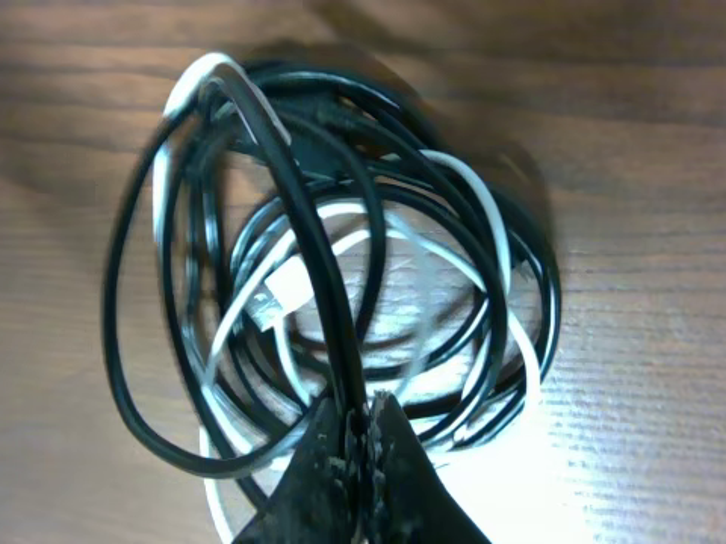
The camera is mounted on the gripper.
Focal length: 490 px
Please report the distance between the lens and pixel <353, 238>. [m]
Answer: About 0.153 m.
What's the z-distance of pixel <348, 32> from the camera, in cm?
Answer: About 14.3 cm.
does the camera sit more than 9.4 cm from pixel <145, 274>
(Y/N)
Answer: Y.
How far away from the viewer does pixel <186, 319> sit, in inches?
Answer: About 6.9 in.
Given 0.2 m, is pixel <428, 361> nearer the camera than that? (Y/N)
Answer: Y.
